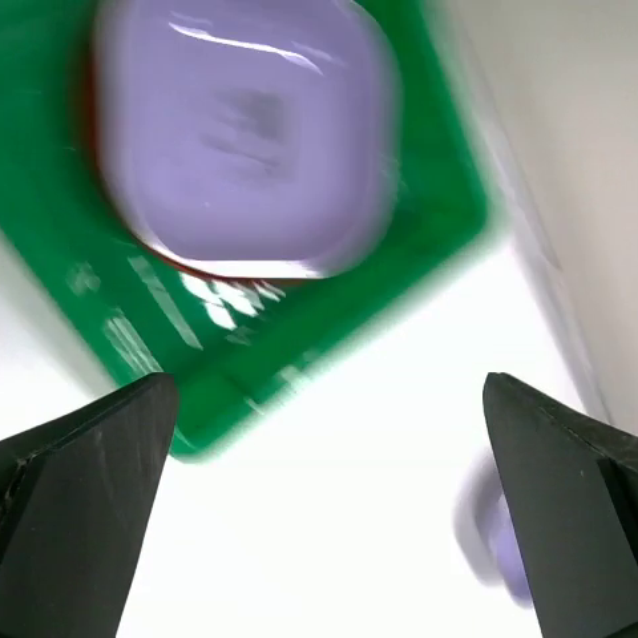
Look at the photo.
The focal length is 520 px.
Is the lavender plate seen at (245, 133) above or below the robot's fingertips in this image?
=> Above.
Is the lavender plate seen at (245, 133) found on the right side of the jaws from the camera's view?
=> No.
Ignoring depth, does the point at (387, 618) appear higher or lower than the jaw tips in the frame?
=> Lower.
